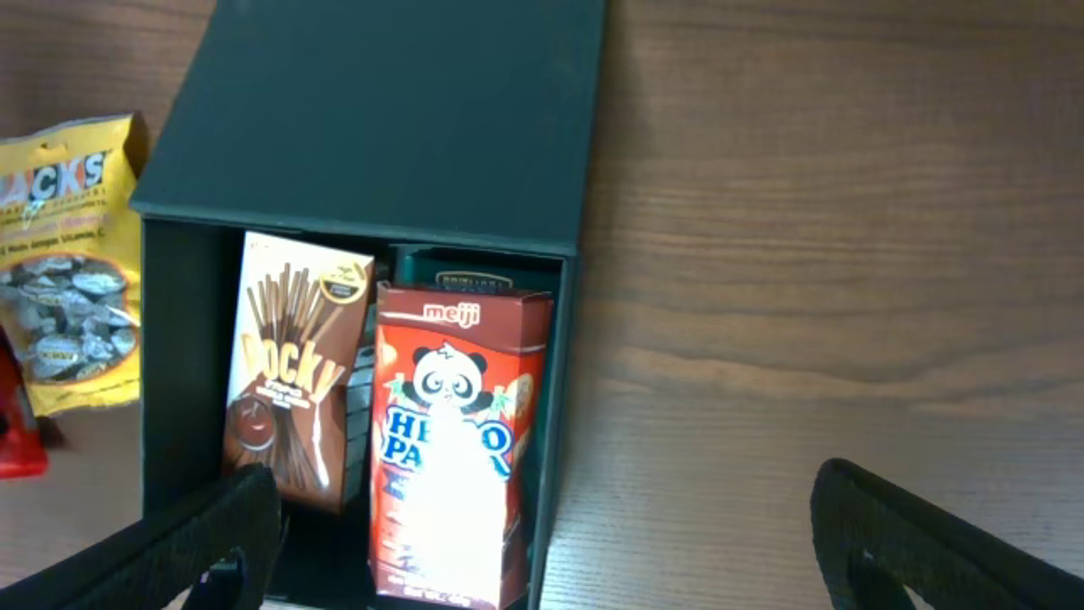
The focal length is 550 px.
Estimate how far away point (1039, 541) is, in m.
0.296
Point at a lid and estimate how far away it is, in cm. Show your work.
Pixel: (381, 119)
Edges: (181, 90), (590, 128)
Span in pixels = sqrt((590 - 181)^2 + (128 - 90)^2) = 411 px
True span ≈ 19.7 cm
Distance = focal length * true span / span in pixels = 550 * 19.7 / 411 = 26.4 cm
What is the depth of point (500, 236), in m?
0.227
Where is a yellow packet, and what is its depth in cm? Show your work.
Pixel: (70, 166)
Edges: (73, 122), (73, 407)
Span in pixels = 407 - 122 = 285 px
True span ≈ 16.8 cm
Distance = focal length * true span / span in pixels = 550 * 16.8 / 285 = 32.4 cm
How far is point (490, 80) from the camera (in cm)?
25.5
